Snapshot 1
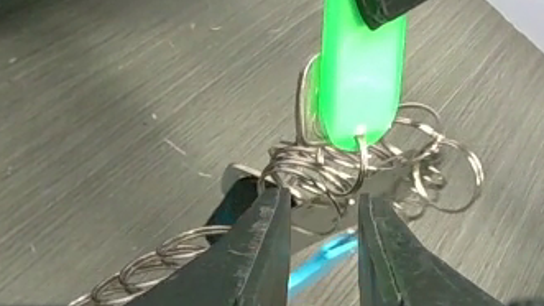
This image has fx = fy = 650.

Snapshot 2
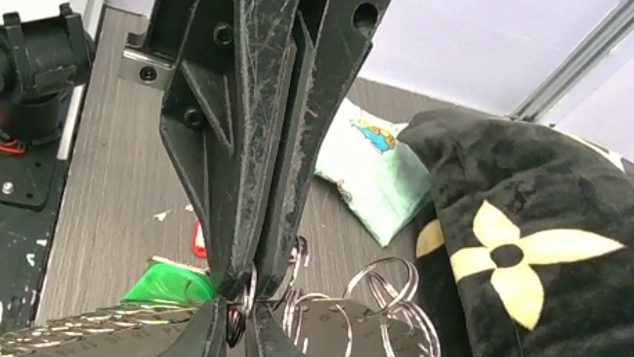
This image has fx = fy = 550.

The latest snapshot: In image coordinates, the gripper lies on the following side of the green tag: right.
